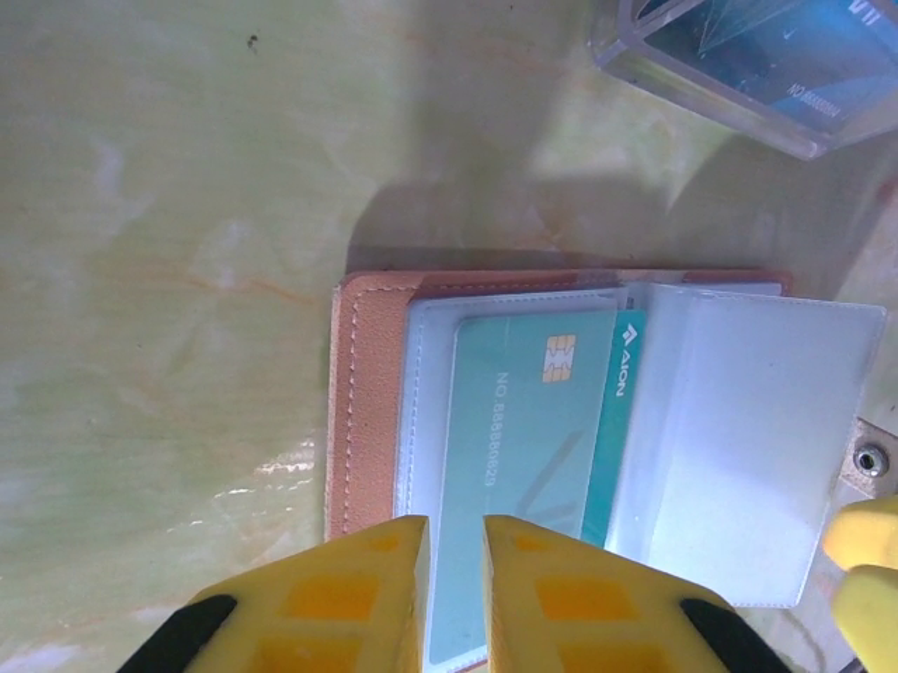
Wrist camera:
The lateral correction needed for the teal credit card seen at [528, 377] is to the right.
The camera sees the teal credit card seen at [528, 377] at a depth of 12.1 cm.
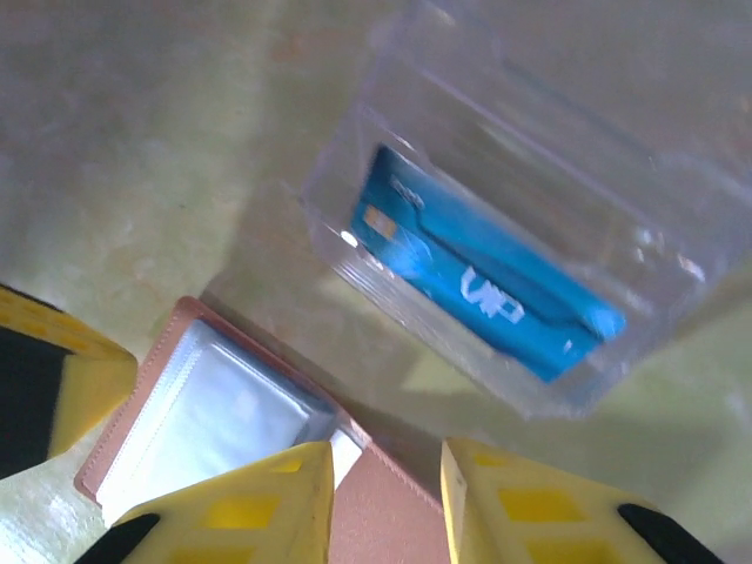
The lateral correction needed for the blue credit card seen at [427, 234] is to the right.
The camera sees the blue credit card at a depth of 14.4 cm.
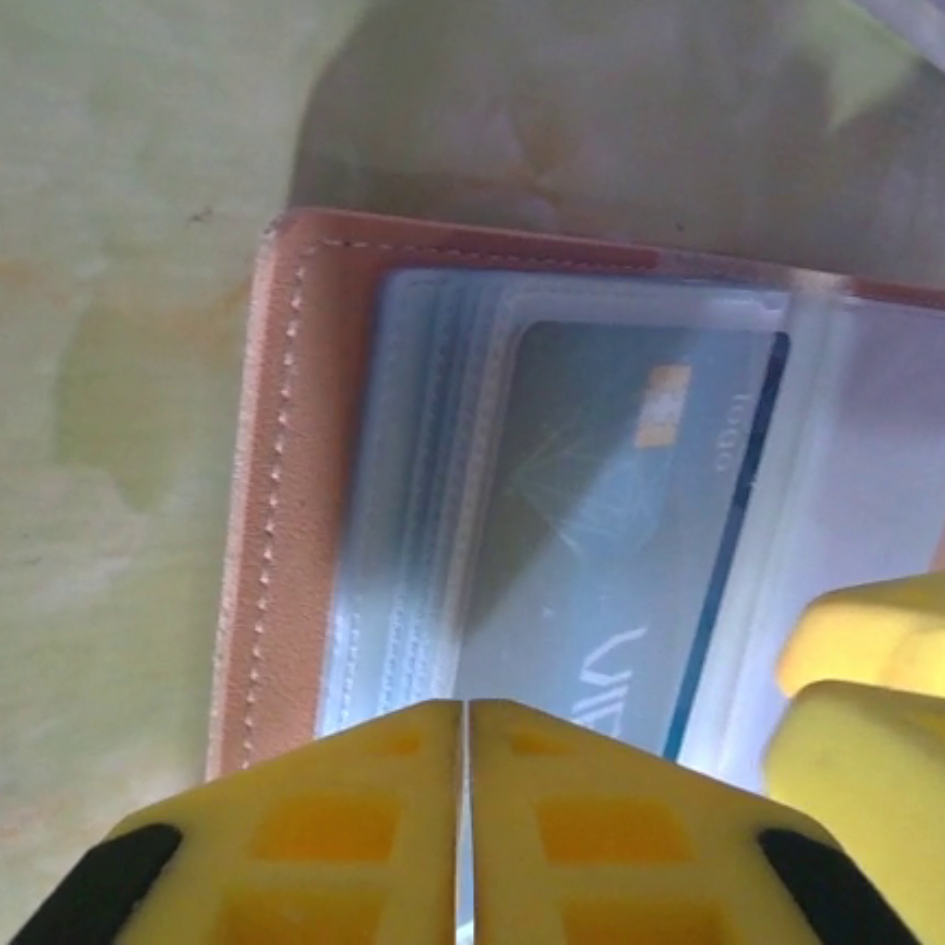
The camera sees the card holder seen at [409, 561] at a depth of 9.6 cm.
